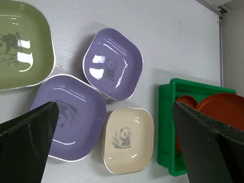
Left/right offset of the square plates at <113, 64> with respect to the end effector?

Something like 12 millimetres left.

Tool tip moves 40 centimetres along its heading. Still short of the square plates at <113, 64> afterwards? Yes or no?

no

